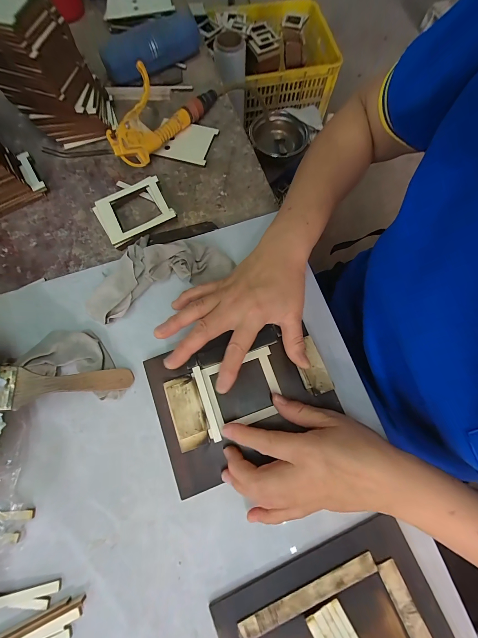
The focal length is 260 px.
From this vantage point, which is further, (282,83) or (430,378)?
(282,83)

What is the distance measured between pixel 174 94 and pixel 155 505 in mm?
580

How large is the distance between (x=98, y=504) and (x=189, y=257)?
0.923 ft

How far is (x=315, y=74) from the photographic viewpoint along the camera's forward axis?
3.395ft

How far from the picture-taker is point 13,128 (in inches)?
16.31

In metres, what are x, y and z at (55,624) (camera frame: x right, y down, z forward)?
(-0.167, 0.278, 0.236)

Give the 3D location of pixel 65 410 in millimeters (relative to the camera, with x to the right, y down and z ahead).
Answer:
(-193, 101, 289)

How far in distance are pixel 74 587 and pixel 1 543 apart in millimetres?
83

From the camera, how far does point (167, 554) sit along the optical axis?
25.6cm

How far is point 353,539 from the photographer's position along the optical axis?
0.26m

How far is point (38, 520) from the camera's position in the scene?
10.32 inches

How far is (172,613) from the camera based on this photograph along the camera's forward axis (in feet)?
0.80

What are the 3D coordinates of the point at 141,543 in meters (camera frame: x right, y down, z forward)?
(-0.097, 0.223, 0.259)

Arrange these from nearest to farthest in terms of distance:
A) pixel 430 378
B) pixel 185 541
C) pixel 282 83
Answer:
pixel 430 378
pixel 185 541
pixel 282 83

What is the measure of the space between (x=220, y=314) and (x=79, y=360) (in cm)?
17.0

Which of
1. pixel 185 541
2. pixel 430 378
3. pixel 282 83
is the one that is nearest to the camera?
pixel 430 378

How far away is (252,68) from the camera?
0.95 m

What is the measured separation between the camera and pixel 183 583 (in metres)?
0.25

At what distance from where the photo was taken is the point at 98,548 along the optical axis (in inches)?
10.19

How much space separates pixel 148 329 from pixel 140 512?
0.625 ft

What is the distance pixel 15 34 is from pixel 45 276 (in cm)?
25.4

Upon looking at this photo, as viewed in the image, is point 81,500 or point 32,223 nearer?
point 81,500
